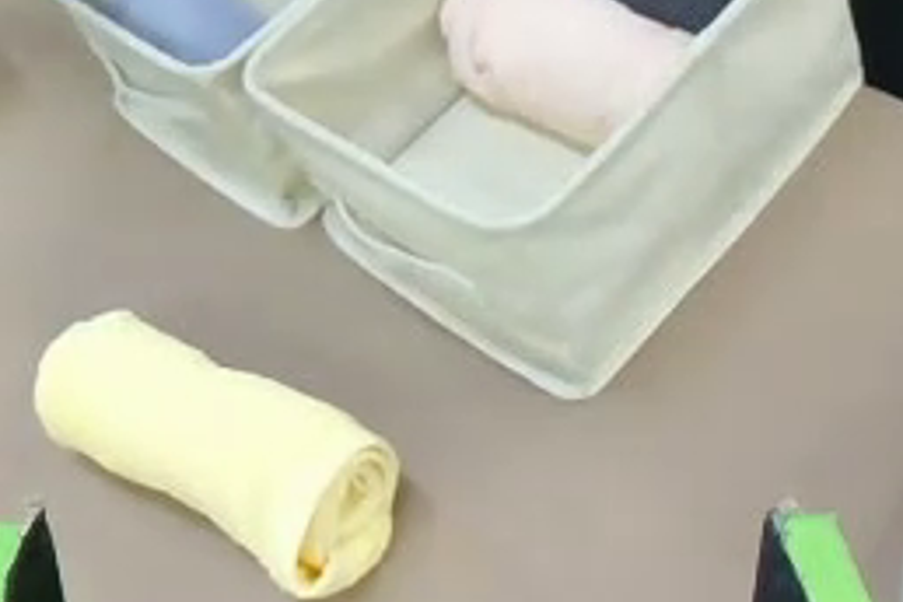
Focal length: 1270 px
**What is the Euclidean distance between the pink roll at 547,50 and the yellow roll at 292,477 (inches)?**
11.0 in

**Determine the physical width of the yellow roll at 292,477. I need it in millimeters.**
75 mm

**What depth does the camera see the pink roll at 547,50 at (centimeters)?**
70.1 cm

